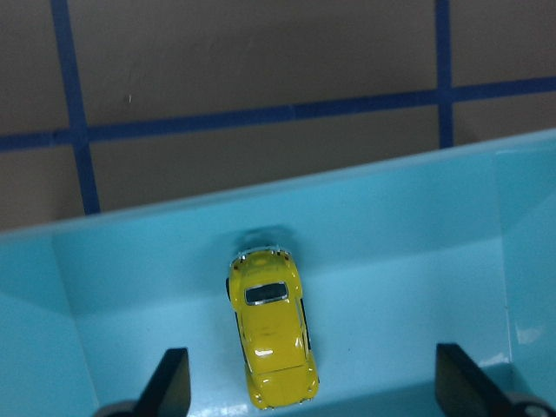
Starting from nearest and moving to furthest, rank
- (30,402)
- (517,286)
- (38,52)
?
(30,402) < (38,52) < (517,286)

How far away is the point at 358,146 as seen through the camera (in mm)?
273

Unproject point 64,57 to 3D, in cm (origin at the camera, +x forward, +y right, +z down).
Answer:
(25.1, -13.4, -9.4)

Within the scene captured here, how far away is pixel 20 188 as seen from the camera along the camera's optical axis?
260 mm

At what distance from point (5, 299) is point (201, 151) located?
0.140m

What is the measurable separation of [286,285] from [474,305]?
148mm

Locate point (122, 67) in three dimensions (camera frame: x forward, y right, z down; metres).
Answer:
(0.254, -0.099, -0.089)

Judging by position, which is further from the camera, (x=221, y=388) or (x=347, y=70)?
(x=221, y=388)

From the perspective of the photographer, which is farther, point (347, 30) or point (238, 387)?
point (238, 387)

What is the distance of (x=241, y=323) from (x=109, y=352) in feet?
0.333

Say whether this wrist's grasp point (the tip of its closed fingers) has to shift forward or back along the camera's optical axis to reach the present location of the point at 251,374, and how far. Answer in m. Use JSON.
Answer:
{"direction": "forward", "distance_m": 0.103}

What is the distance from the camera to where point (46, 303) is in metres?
0.252

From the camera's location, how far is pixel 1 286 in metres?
0.223

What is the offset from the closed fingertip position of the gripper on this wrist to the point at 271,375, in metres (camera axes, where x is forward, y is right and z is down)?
(0.096, -0.017, 0.048)

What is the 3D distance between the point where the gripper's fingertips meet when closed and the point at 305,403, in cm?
15.9

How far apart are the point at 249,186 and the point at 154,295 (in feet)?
0.325

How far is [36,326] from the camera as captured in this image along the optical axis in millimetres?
240

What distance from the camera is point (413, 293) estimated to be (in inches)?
11.40

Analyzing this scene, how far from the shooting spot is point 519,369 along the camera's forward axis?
11.76 inches

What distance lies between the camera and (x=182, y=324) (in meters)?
0.280

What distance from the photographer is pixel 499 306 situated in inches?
11.66

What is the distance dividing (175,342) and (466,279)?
211mm

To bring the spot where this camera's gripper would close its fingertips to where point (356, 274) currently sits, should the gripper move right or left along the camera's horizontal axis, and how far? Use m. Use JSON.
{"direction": "right", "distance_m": 0.042}

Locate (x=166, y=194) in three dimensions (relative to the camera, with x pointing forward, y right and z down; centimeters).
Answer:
(26.8, -7.5, -1.0)

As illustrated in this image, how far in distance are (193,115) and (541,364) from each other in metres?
0.292

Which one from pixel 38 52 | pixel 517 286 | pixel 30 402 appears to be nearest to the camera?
pixel 30 402

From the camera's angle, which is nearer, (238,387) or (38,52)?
(38,52)
